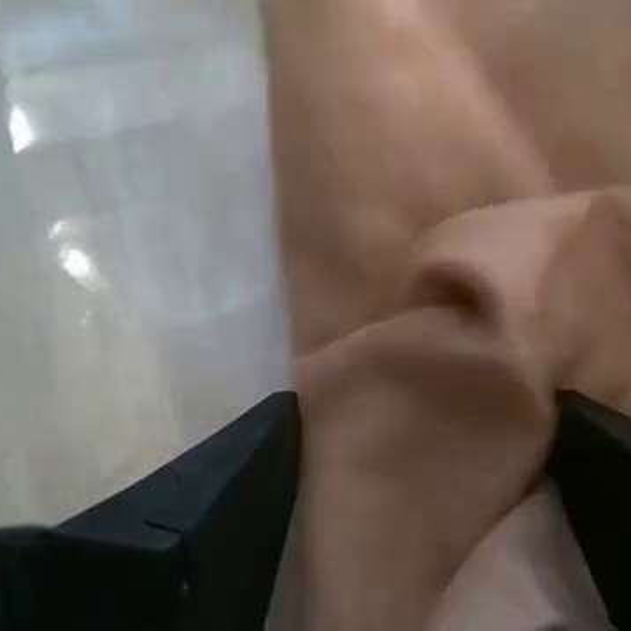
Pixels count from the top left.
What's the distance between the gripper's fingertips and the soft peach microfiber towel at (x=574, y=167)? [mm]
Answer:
65 mm
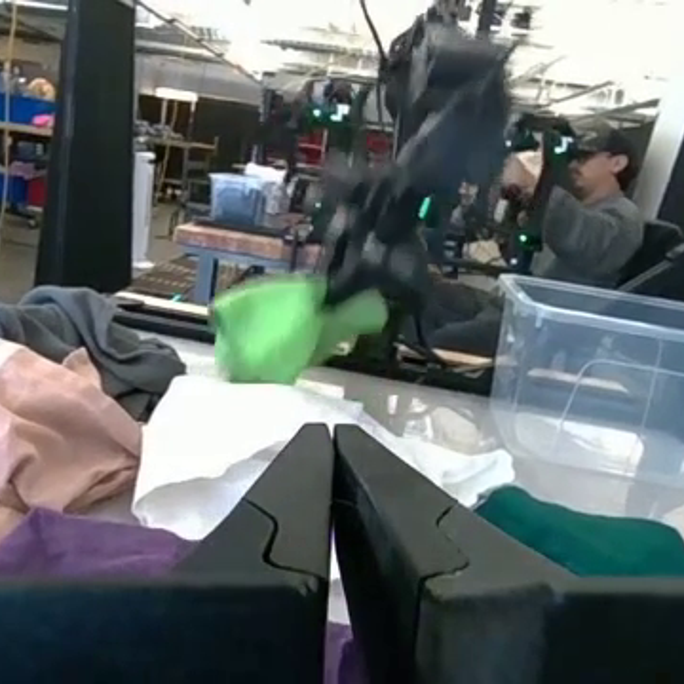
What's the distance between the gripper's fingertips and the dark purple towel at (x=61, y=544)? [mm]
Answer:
228 mm
